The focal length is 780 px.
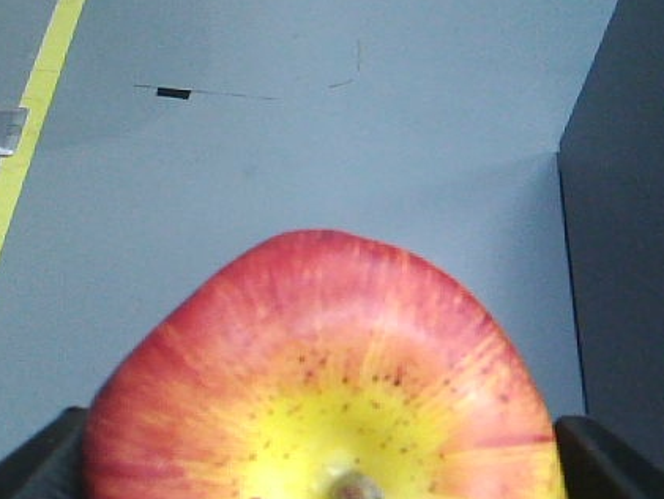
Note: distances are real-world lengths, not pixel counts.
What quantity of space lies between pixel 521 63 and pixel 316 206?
0.536 metres

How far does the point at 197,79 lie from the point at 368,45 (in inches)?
13.74

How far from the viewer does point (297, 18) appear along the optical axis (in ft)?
5.331

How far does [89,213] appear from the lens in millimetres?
1344

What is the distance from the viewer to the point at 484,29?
5.297 feet

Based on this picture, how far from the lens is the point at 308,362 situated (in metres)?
0.116

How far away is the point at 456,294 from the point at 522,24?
1.610 m

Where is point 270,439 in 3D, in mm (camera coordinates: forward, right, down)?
(113, -9, 28)

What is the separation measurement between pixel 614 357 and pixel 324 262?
1.024 m

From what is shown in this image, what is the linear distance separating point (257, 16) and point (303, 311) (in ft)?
5.224

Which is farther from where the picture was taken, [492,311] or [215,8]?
[215,8]

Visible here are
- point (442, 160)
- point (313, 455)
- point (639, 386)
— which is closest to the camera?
point (313, 455)

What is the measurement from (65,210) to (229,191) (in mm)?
282

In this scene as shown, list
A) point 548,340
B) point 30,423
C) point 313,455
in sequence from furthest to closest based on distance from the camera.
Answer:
1. point 548,340
2. point 30,423
3. point 313,455

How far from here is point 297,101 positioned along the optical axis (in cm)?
149.6

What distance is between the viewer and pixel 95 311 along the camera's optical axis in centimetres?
123.9

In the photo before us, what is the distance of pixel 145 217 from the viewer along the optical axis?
1.341 metres

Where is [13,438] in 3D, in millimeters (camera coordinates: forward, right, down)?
(1124, -461, 274)

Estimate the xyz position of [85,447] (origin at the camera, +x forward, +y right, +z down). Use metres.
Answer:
(0.110, -0.035, 0.028)

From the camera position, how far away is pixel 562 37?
160.3 centimetres

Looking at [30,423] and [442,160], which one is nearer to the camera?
[30,423]

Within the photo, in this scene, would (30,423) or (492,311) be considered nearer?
(30,423)

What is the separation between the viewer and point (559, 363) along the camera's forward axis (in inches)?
47.28
